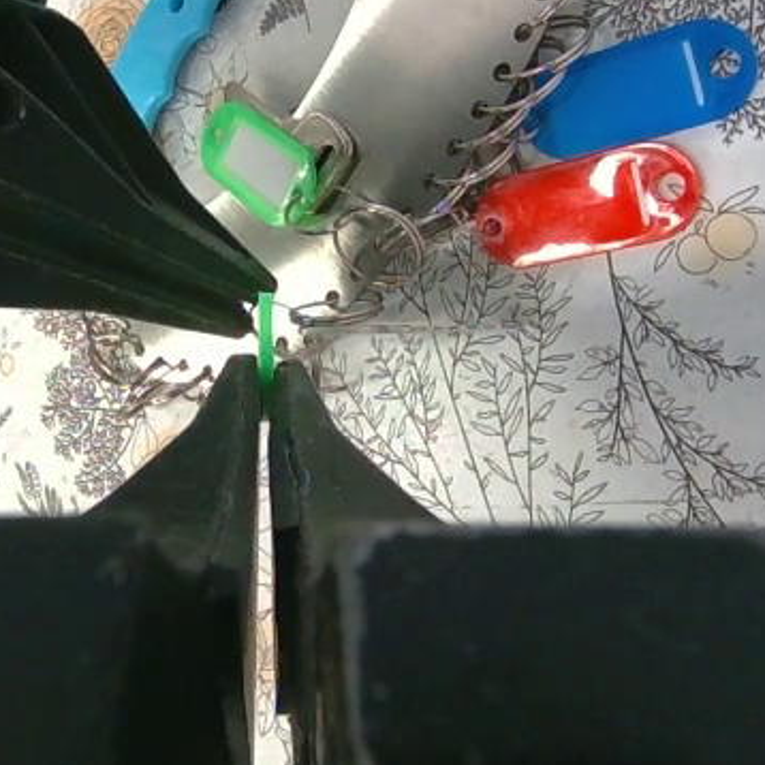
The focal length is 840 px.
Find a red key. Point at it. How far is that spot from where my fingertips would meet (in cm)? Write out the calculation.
Where the fingertips would meet: at (268, 379), depth ≈ 14.9 cm
Red key: at (618, 199), depth ≈ 18.4 cm
Forward = object depth − fingertip depth = 18.4 − 14.9 = 3.5 cm
Right of the fingertips ≈ 7.7 cm
Down from the fingertips ≈ -3.5 cm
Distance = √(forward² + right² + down²) = √(3.5² + 7.7² + (-3.5)²) = 9.2 cm
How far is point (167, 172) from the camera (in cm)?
18.3
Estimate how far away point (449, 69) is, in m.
0.195
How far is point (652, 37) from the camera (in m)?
0.181
